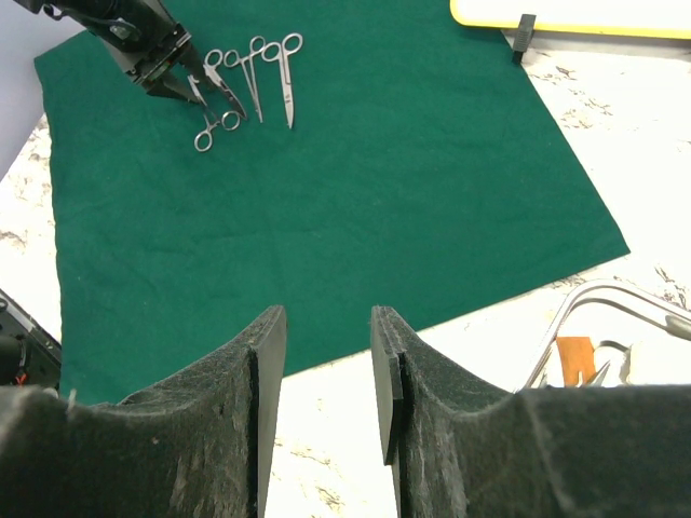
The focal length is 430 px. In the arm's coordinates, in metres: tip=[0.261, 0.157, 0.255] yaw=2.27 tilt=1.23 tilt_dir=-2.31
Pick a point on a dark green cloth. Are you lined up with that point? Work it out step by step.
Dark green cloth: pixel (425, 191)
Where the gripper would land if it went straight down: (430, 365)
Gap right in the picture ≈ 0.007 m
Gap up in the picture ≈ 0.160 m
Picture right, in the arm's axes = (cos(yaw), sin(yaw)) = (cos(2.27), sin(2.27)) = (-0.644, 0.765)
Picture up, in the arm's axes = (-sin(yaw), cos(yaw)) = (-0.765, -0.644)
Move = gap right · picture right + gap up · picture up = 0.007 · (-0.644, 0.765) + 0.160 · (-0.765, -0.644) = (-0.127, -0.098) m
Target = tip + move = (0.261, 0.157) + (-0.127, -0.098) = (0.134, 0.059) m
Length of the move = √((-0.127)² + (-0.098)²) = 0.160 m
Lined up (within 0.02 m)? 0.160 ≥ 0.02, so no
